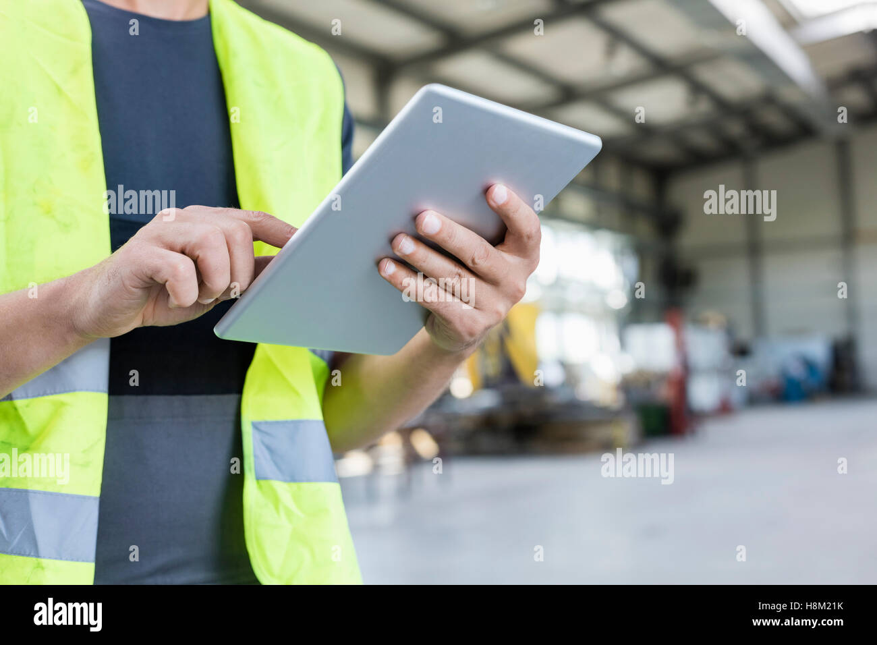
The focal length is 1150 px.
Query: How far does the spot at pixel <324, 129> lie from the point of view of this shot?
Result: 99.9 cm
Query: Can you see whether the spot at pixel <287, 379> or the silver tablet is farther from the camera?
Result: The spot at pixel <287, 379>
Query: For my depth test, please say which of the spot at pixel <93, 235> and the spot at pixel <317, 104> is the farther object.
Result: The spot at pixel <317, 104>
